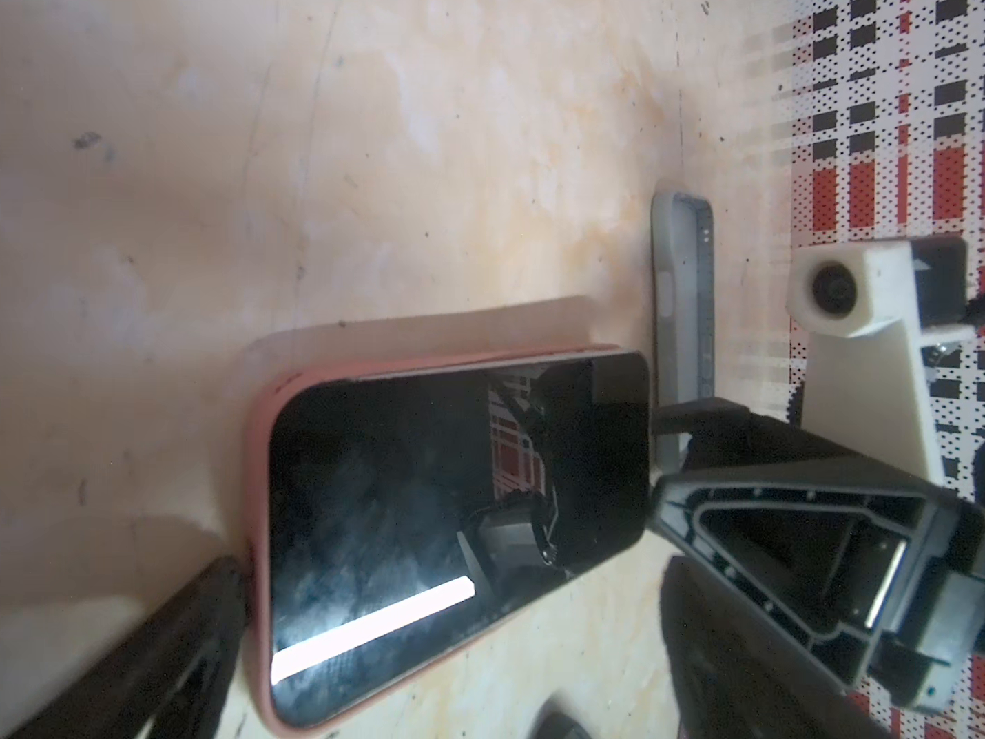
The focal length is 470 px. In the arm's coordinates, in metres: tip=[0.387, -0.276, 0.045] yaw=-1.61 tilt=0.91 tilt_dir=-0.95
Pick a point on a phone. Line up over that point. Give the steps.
Phone: at (449, 482)
Spot straight below the gripper: (379, 555)
Error right in the picture ≈ 0.021 m
Error up in the picture ≈ 0.013 m
Picture right, in the arm's axes = (cos(yaw), sin(yaw)) = (cos(-1.61), sin(-1.61)) = (-0.039, -0.999)
Picture up, in the arm's axes = (-sin(yaw), cos(yaw)) = (0.999, -0.039)
Move = error right × picture right + error up × picture up = 0.021 × (-0.039, -0.999) + 0.013 × (0.999, -0.039) = (0.012, -0.021) m
Goal = tip + move = (0.387, -0.276) + (0.012, -0.021) = (0.399, -0.297) m
Length of the move = √(0.012² + (-0.021)²) = 0.024 m
Lined up to begin with (within 0.02 m)? 0.024 ≥ 0.02, so no
